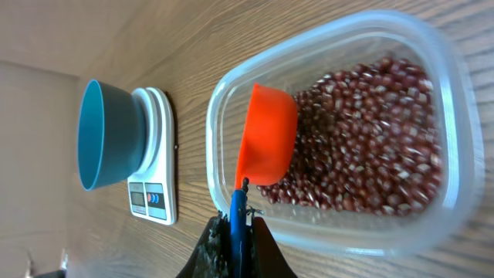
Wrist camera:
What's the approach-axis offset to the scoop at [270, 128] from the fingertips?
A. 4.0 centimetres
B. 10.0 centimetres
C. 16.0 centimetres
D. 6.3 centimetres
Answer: D
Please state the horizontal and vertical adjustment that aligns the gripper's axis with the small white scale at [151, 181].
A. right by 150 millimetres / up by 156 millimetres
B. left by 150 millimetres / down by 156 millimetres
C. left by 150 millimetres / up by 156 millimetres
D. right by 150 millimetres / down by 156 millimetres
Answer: B
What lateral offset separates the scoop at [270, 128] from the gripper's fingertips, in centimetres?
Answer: right by 1.4 centimetres
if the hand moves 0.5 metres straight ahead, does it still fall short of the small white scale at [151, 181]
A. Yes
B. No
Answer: B
